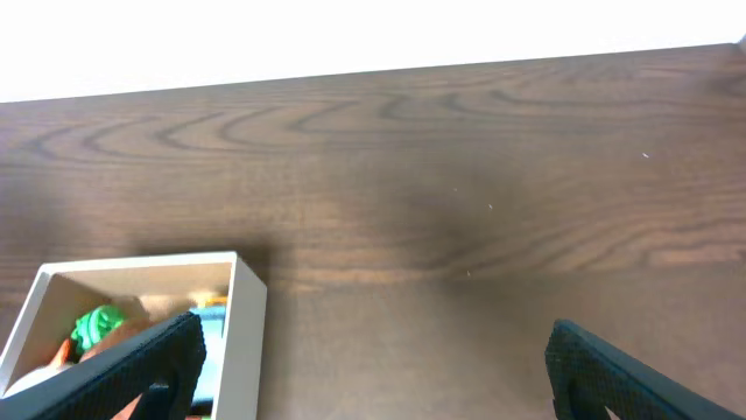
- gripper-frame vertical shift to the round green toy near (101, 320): down: 17.4 cm
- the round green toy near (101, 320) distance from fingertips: 37.2 cm
